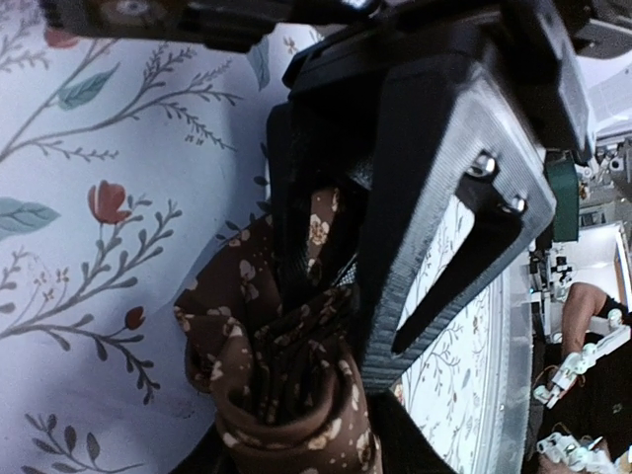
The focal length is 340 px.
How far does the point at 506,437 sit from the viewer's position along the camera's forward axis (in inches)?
15.62

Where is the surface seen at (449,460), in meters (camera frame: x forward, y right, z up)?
(0.217, 0.112, -0.187)

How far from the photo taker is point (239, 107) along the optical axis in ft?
0.38

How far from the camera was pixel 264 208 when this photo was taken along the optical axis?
11.7cm

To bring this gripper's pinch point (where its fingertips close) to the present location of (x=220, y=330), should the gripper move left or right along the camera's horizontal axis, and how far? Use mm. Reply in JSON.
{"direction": "left", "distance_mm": 25}

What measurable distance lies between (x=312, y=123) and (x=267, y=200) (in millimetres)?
32

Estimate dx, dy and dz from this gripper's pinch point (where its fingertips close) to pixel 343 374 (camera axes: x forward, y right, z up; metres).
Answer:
(-0.028, 0.006, 0.022)

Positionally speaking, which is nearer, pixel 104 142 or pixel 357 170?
pixel 104 142

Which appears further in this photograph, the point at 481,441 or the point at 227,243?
the point at 481,441

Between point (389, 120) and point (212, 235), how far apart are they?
0.205ft

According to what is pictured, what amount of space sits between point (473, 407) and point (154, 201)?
322 millimetres

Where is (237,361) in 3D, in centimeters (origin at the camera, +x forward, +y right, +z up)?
(6.8, -1.6, -2.8)

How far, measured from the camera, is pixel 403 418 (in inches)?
2.86

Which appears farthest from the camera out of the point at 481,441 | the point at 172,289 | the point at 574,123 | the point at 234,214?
the point at 481,441

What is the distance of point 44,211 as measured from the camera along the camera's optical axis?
0.206 ft

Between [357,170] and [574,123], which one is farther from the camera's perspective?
[357,170]

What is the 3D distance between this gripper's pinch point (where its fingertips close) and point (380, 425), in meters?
0.03

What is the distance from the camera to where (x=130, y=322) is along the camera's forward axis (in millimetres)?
76

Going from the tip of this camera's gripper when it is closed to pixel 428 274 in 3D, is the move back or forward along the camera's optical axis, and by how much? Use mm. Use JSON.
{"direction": "forward", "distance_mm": 123}

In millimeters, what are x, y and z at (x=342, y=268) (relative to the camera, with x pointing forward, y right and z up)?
(118, 10, -13)

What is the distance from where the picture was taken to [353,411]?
0.06m

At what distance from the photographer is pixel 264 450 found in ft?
0.16

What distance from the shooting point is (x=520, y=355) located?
525 mm

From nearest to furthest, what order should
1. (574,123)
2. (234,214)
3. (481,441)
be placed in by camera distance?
(574,123) → (234,214) → (481,441)

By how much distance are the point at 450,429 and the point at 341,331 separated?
216 millimetres

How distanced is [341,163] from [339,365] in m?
0.07

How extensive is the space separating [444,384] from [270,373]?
0.640 feet
